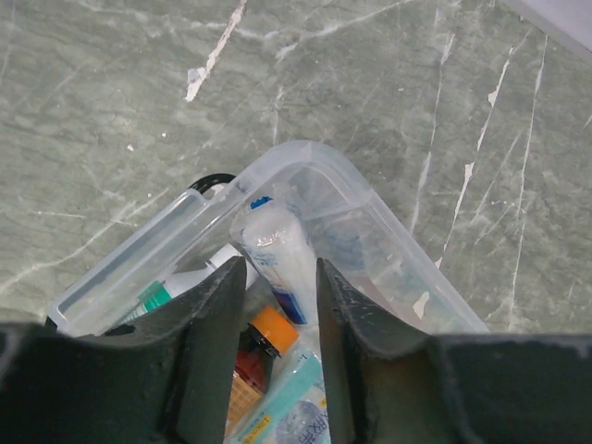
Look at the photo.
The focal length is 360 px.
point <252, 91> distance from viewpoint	0.260 m
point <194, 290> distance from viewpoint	0.105 m
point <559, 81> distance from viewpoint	0.340 m
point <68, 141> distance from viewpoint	0.226 m
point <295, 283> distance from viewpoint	0.197 m
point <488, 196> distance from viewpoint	0.308 m
